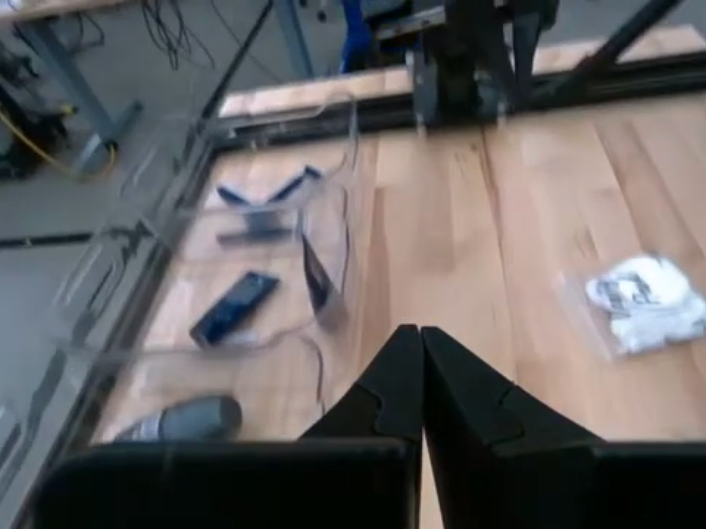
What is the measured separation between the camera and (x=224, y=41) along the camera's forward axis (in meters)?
3.196

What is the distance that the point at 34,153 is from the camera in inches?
104.72

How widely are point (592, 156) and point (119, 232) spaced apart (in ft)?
1.767

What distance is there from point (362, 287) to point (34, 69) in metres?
3.633

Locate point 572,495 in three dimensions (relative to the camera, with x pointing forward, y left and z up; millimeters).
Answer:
(37, -18, -18)

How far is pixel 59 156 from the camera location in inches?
105.81

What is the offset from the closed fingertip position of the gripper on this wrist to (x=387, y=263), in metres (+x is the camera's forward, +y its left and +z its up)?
(0.400, -0.022, 0.021)

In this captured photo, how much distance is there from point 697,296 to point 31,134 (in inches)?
122.86

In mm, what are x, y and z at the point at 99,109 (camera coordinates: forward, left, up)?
(2620, 1361, 834)

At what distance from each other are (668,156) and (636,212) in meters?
0.104

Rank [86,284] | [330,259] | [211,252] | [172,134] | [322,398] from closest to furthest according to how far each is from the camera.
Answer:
[322,398]
[86,284]
[330,259]
[211,252]
[172,134]

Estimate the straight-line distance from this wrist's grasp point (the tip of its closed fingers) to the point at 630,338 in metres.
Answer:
0.344

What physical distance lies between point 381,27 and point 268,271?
11.66 inches

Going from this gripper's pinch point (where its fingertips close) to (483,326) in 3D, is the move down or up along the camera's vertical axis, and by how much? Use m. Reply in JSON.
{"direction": "down", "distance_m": 0.037}

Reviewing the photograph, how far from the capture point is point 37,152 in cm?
252.5

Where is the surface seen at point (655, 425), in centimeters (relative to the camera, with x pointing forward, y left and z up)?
(33.8, -22.4, -11.9)

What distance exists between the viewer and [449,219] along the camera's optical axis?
0.531 metres

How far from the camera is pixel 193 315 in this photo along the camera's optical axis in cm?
52.0

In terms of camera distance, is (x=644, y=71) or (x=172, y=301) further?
(x=644, y=71)

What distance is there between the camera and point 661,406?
34.5 cm

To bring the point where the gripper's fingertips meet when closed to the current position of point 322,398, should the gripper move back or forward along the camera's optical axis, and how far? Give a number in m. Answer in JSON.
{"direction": "forward", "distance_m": 0.309}

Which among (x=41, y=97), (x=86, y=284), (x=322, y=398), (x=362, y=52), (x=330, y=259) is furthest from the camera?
(x=41, y=97)

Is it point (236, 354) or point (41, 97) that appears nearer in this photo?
point (236, 354)

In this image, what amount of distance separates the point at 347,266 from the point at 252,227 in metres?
0.145

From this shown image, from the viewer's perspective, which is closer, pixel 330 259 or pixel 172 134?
pixel 330 259

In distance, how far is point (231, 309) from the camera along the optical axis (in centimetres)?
48.5

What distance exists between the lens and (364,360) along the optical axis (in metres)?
0.434
